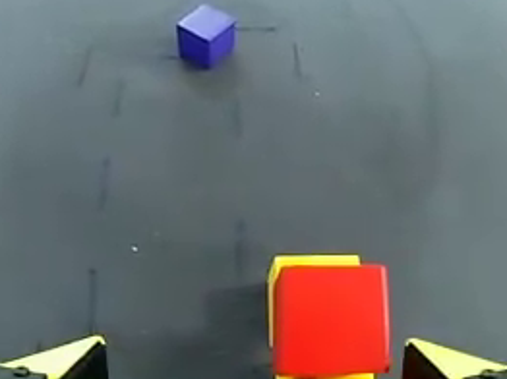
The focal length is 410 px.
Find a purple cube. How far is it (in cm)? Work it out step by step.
Position in the image: (206, 31)
Opposite edges: (178, 36), (235, 36)
Apparent size = 235 - 178 = 57 px
Real size ~ 4.0 cm
Depth = focal length * real size / apparent size = 410 * 4.0 / 57 = 28.8 cm
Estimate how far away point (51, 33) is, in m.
0.298
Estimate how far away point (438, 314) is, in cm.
22.7
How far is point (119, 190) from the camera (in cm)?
24.3
